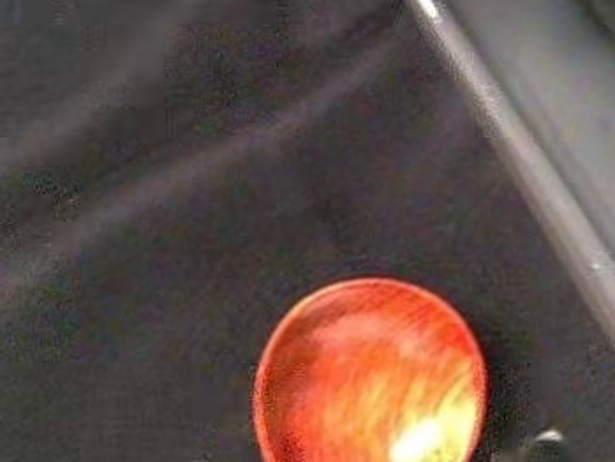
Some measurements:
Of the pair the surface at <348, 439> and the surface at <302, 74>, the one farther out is the surface at <302, 74>.
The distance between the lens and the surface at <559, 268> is 215 millimetres.
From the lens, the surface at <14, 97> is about 233 millimetres away.
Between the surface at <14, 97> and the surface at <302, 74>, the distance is 98 millimetres.
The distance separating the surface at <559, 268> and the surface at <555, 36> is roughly 75 millimetres.
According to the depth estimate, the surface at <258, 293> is 215 millimetres from the camera.
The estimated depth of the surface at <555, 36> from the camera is 222 millimetres.
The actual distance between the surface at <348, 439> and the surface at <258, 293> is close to 53 millimetres.
